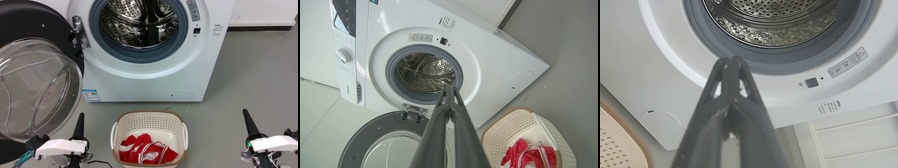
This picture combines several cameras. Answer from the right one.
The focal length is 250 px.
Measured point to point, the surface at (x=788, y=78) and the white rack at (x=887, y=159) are 189.2 centimetres apart.
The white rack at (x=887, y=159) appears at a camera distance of 206.8 centimetres.
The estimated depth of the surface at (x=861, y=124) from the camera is 210.4 centimetres.
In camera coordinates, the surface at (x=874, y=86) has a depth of 53.1 centimetres.
